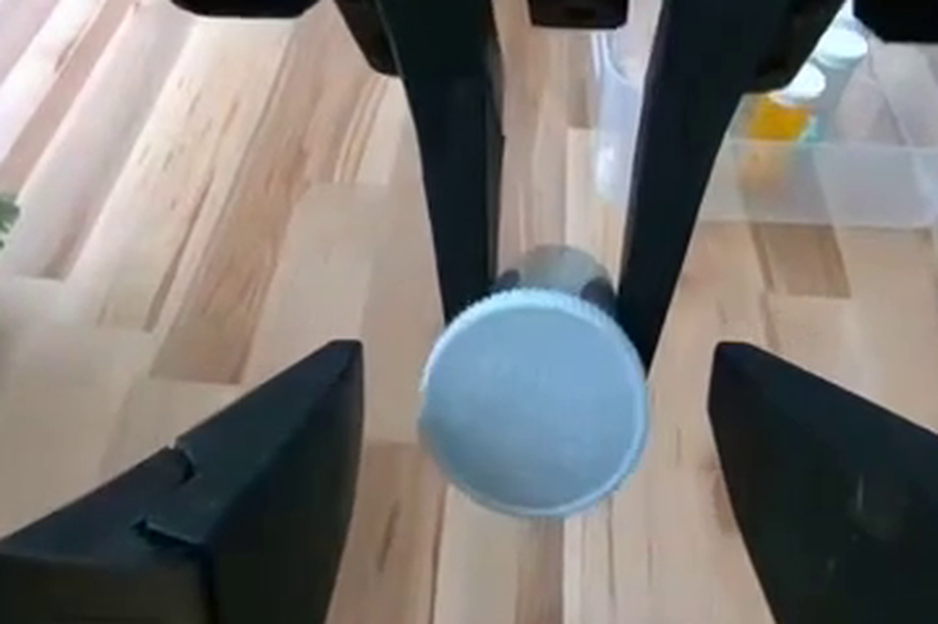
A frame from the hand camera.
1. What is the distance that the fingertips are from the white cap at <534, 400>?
10 millimeters
